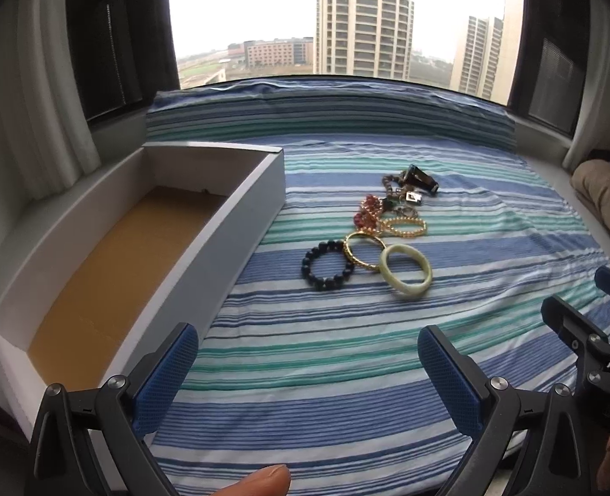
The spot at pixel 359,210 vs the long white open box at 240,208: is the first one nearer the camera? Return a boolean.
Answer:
false
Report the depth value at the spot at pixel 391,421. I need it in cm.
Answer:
21.0 cm
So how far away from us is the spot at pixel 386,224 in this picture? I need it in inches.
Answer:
15.5 in
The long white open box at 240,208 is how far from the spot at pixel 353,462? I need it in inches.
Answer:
11.8 in
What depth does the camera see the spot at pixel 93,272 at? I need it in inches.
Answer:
13.2 in
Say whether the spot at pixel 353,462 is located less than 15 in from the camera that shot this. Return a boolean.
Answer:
true
